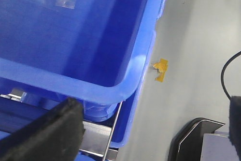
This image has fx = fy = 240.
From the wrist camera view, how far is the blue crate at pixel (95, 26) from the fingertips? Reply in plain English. The blue crate at pixel (95, 26) lies roughly 32 centimeters from the fingertips.
